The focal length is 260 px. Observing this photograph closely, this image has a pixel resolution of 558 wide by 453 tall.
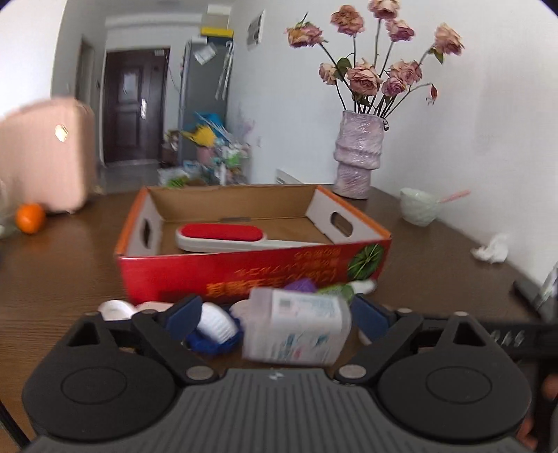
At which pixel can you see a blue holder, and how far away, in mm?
(214, 347), 211 mm

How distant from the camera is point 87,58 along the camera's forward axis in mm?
2366

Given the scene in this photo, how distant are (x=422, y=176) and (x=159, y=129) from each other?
4.582 meters

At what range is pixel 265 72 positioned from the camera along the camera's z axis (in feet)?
5.805

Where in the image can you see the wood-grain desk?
[62,278]

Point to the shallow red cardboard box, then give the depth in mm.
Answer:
(251, 271), 272 mm

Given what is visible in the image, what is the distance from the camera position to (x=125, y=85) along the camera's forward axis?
11.359ft

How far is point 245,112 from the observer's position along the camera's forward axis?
224.9 cm

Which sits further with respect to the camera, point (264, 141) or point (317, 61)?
point (264, 141)

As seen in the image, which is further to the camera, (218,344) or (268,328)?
(218,344)

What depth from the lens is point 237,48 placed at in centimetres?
235.2

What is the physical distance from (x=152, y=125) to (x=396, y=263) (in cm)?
478.6

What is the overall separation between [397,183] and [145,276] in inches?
32.30

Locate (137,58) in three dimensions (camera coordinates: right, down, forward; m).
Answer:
(-2.462, -3.069, 3.311)

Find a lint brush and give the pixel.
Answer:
(223, 237)

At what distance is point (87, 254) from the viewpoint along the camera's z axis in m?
0.324

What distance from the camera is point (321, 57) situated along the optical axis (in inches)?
44.52

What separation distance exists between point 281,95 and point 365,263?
5.169 ft

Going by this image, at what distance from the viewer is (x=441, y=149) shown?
0.627m

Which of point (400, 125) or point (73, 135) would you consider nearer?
point (73, 135)

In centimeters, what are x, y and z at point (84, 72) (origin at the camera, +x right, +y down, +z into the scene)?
(-285.9, -238.0, 248.0)
